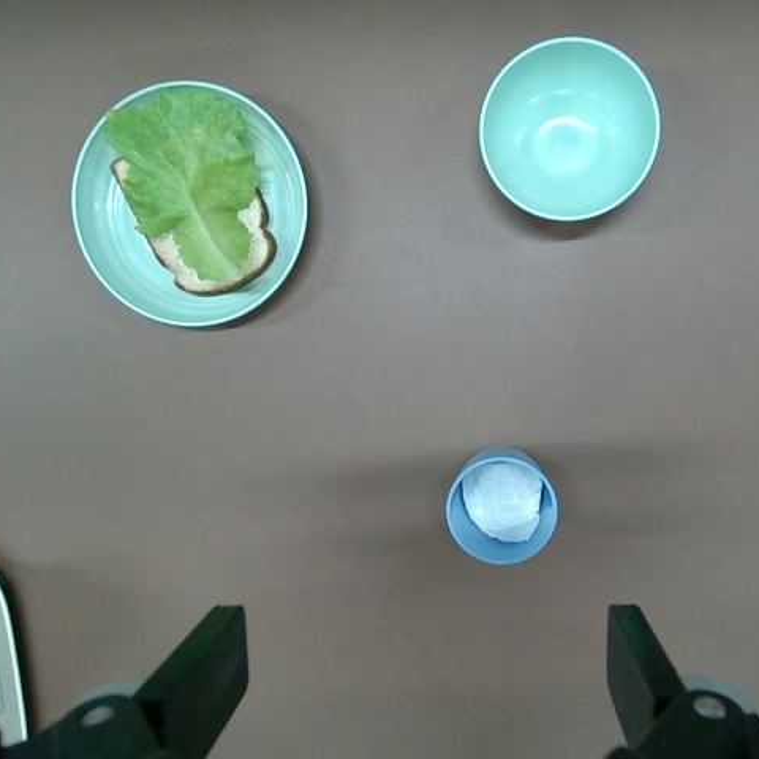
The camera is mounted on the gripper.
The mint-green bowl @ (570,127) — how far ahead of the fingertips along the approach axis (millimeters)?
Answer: Roughly 358mm.
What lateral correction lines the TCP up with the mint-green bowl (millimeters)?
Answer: 93mm right.
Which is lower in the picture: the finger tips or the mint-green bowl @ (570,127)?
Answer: The finger tips.
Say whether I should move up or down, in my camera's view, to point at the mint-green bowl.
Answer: Up.
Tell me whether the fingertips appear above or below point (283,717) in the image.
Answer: Above.
